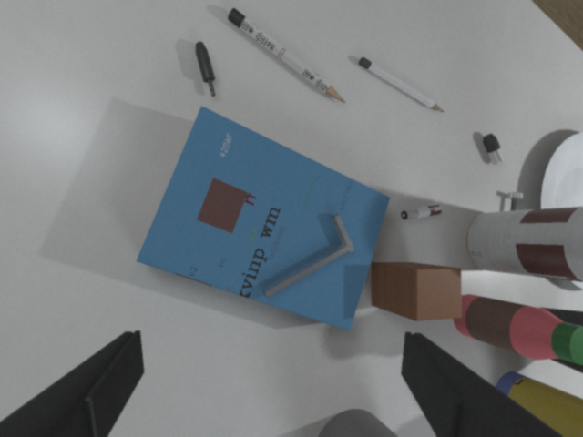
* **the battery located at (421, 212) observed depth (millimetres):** 334
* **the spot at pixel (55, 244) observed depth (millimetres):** 221
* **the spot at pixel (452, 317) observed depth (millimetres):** 276
